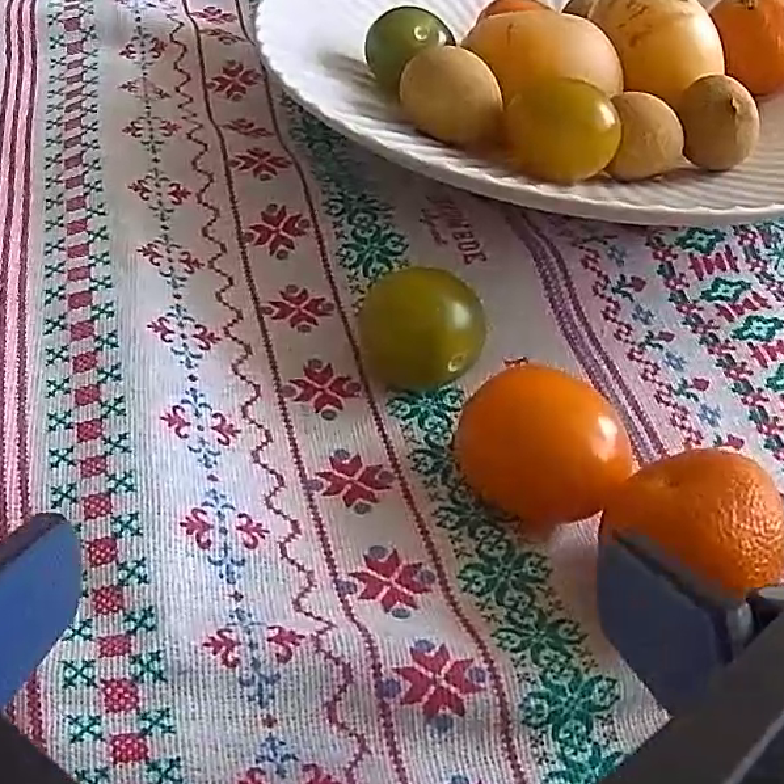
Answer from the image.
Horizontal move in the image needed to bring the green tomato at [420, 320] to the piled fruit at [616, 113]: right.
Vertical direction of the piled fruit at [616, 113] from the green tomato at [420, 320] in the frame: up
